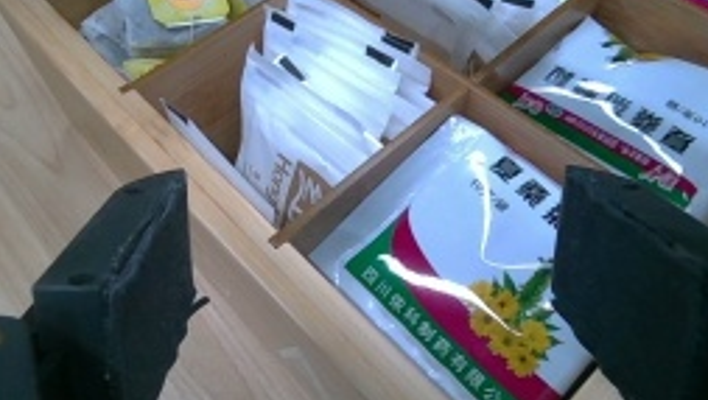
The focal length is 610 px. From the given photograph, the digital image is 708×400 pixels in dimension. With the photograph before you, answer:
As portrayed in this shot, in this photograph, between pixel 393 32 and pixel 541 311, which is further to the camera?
pixel 393 32

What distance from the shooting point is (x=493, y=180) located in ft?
0.521

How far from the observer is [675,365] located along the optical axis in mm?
73

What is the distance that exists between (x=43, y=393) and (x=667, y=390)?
70 millimetres

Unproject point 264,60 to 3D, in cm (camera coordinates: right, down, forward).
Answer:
(-2.7, -4.2, 17.9)

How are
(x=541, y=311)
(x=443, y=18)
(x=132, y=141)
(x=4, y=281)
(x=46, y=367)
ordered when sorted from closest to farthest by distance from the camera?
(x=46, y=367) < (x=541, y=311) < (x=132, y=141) < (x=443, y=18) < (x=4, y=281)

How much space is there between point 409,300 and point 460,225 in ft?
0.074

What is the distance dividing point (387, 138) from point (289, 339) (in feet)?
0.194

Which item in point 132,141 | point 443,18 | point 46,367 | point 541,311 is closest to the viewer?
point 46,367

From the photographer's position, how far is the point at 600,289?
0.286 ft

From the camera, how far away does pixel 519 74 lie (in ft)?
0.602

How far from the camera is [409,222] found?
15.9 cm

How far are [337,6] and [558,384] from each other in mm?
122

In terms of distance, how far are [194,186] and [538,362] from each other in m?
0.091

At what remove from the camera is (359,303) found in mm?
154

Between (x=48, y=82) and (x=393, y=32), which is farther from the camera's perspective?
(x=48, y=82)

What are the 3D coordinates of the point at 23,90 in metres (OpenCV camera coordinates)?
(-0.155, -0.051, 0.273)

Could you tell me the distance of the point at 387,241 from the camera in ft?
0.519

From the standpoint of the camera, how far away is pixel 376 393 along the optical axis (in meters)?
0.125

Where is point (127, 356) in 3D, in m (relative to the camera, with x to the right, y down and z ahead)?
(-0.026, 0.018, 0.068)

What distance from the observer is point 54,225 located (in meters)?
0.235

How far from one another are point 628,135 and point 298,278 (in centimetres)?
9.8
